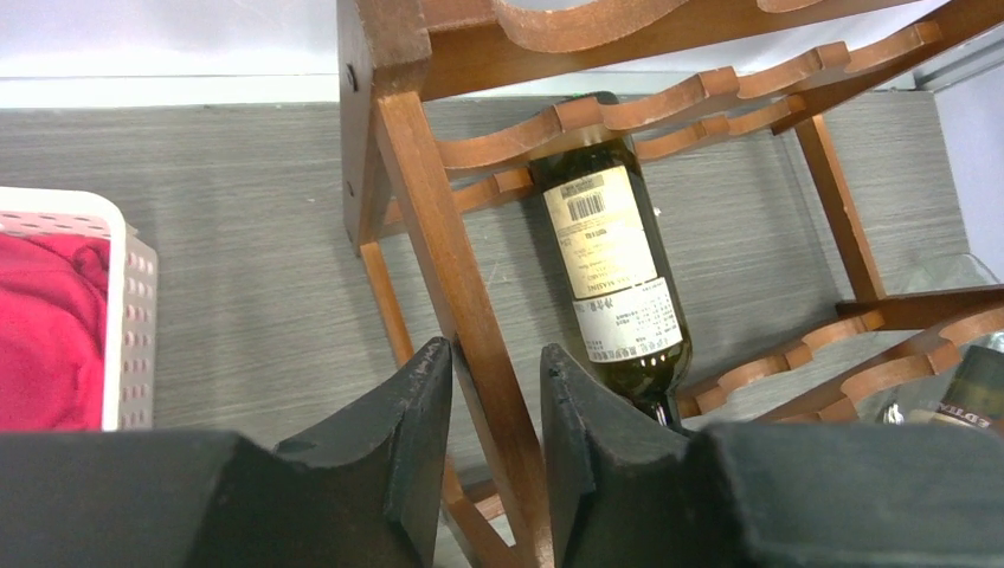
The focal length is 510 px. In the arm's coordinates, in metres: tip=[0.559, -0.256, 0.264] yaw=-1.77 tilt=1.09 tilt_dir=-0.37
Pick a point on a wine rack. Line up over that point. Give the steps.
Wine rack: at (426, 50)
Where the gripper would land: (493, 348)
Error right in the image ~ -0.026 m
Error up in the image ~ 0.070 m
Image right, in the arm's axes = (cos(yaw), sin(yaw)) = (cos(-1.77), sin(-1.77)) = (-0.198, -0.980)
Image up, in the arm's axes = (-sin(yaw), cos(yaw)) = (0.980, -0.198)
Move = error right * image right + error up * image up = -0.026 * (-0.198, -0.980) + 0.070 * (0.980, -0.198) = (0.074, 0.012) m
New position = tip + move = (0.559, -0.256) + (0.074, 0.012) = (0.633, -0.244) m
Distance to move = sqrt(0.074**2 + 0.012**2) = 0.075 m
Lined up before moving (within 0.02 m)? 0.075 >= 0.02, so no
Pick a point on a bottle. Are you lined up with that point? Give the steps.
Bottle: at (587, 178)
Where the gripper would land: (493, 348)
Error right in the image ~ 0.107 m
Error up in the image ~ 0.123 m
Image right, in the arm's axes = (cos(yaw), sin(yaw)) = (cos(-1.77), sin(-1.77)) = (-0.198, -0.980)
Image up, in the arm's axes = (-sin(yaw), cos(yaw)) = (0.980, -0.198)
Move = error right * image right + error up * image up = 0.107 * (-0.198, -0.980) + 0.123 * (0.980, -0.198) = (0.099, -0.129) m
New position = tip + move = (0.559, -0.256) + (0.099, -0.129) = (0.658, -0.385) m
Distance to move = sqrt(0.099**2 + (-0.129)**2) = 0.163 m
Lined up (within 0.02 m)? 0.163 >= 0.02, so no
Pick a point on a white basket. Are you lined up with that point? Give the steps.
White basket: at (39, 212)
Where the gripper would land: (493, 348)
Error right in the image ~ -0.189 m
Error up in the image ~ 0.074 m
Image right, in the arm's axes = (cos(yaw), sin(yaw)) = (cos(-1.77), sin(-1.77)) = (-0.198, -0.980)
Image up, in the arm's axes = (-sin(yaw), cos(yaw)) = (0.980, -0.198)
Move = error right * image right + error up * image up = -0.189 * (-0.198, -0.980) + 0.074 * (0.980, -0.198) = (0.110, 0.171) m
New position = tip + move = (0.559, -0.256) + (0.110, 0.171) = (0.669, -0.085) m
Distance to move = sqrt(0.110**2 + 0.171**2) = 0.203 m
Lined up (within 0.02 m)? 0.203 >= 0.02, so no
